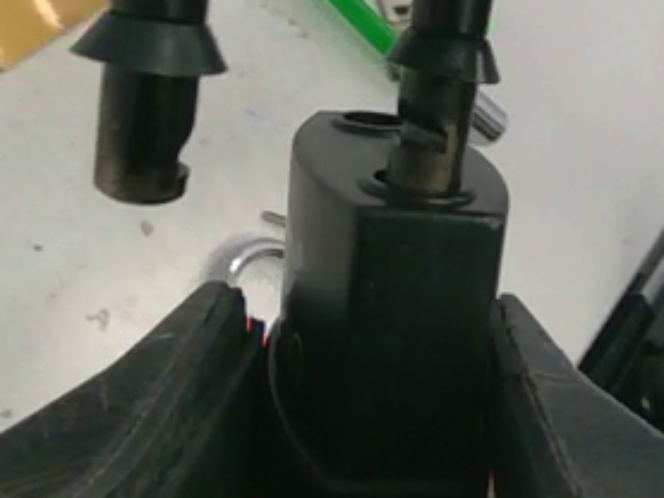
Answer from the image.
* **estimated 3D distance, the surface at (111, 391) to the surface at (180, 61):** 3.3 centimeters
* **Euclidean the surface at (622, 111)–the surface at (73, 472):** 59.2 centimeters
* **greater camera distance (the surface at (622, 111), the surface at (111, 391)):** the surface at (622, 111)
